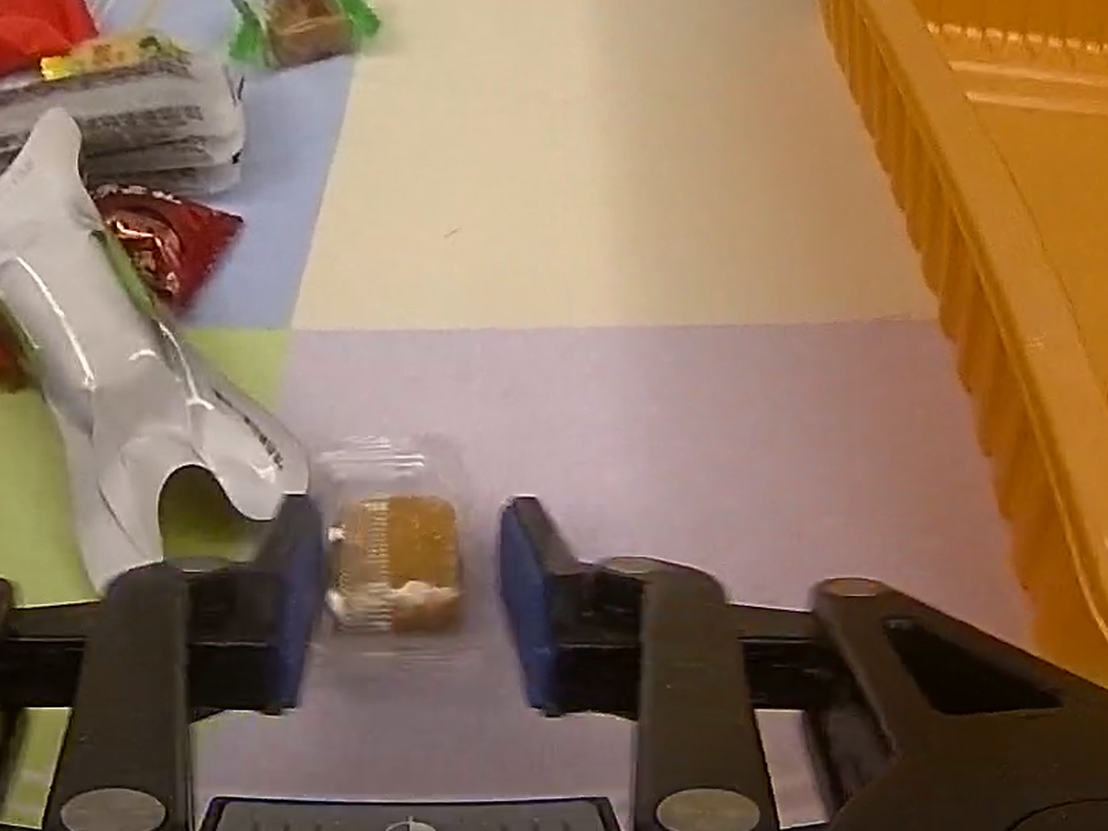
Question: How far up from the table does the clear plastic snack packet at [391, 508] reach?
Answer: around 2.0 cm

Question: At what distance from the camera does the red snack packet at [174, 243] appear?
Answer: around 22.3 cm

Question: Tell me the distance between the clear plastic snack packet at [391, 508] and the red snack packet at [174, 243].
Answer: around 9.2 cm

